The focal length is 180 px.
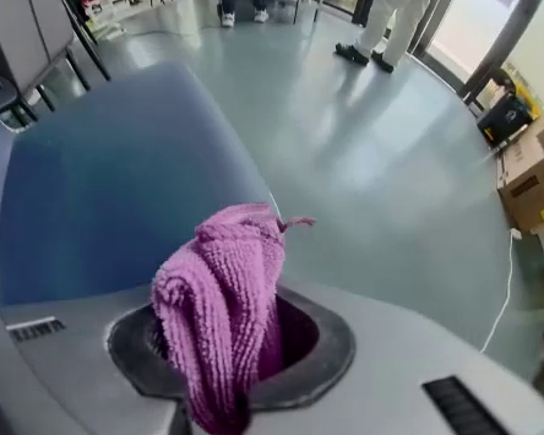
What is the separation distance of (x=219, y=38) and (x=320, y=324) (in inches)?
68.32

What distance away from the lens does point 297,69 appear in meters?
0.959

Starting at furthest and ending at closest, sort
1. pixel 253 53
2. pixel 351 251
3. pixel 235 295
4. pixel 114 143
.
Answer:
pixel 253 53
pixel 351 251
pixel 114 143
pixel 235 295

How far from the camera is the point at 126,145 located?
0.178 metres

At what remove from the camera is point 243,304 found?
0.086 metres

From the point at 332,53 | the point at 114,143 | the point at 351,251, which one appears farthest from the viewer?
the point at 332,53

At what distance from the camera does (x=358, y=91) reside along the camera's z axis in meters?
0.977

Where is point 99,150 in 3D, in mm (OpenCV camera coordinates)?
(-225, -81, 167)

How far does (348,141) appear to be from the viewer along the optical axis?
2.712 ft

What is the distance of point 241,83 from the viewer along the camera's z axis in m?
0.839

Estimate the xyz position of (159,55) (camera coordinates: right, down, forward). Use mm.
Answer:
(-763, -1134, 833)

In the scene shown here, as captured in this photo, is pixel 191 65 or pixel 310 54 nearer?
pixel 191 65

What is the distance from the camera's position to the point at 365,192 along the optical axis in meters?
0.758

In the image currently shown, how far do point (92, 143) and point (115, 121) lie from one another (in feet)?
0.157

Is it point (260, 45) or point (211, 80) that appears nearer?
point (211, 80)

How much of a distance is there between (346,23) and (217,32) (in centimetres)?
174.3

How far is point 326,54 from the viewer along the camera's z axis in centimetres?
109.4

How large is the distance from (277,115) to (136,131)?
2.470 feet

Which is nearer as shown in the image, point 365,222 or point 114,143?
point 114,143

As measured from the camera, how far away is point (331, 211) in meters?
0.704

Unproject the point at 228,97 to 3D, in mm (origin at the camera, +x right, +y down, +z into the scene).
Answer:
(-206, -608, 792)

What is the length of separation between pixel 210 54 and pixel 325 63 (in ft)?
2.718

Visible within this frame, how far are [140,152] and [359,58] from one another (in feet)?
5.629
